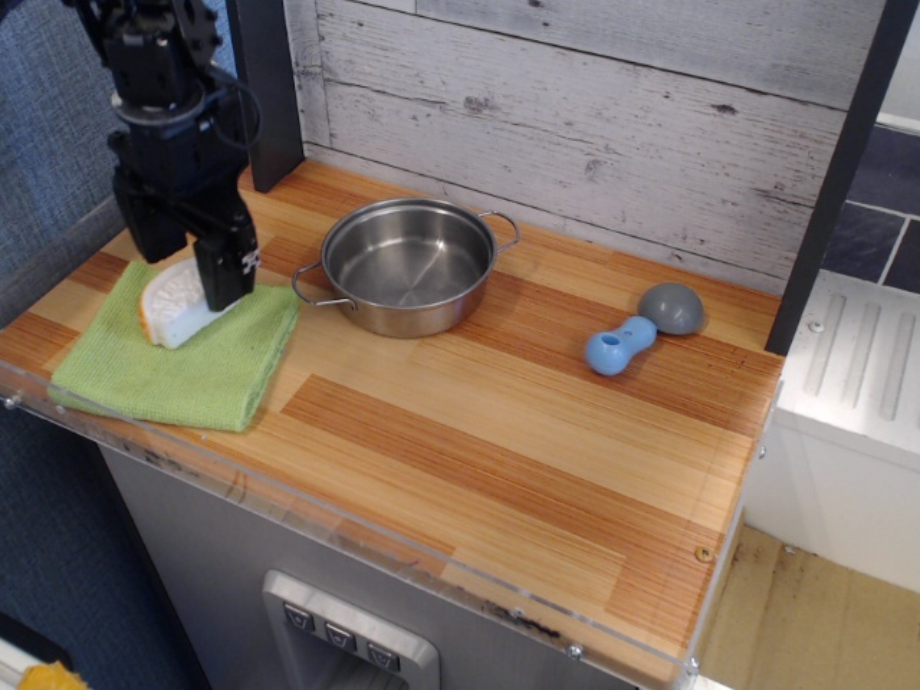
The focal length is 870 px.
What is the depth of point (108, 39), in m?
0.361
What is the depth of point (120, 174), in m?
0.446
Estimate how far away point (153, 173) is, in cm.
41.4
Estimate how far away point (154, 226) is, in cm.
46.7
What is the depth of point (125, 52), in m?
0.365
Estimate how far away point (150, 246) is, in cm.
47.2
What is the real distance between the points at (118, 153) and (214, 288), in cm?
8.3
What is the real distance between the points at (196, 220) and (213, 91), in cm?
6.6
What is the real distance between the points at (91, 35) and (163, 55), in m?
0.031
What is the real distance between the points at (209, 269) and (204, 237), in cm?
1.6
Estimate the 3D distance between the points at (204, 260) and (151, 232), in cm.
6.3
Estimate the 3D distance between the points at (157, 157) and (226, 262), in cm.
5.8
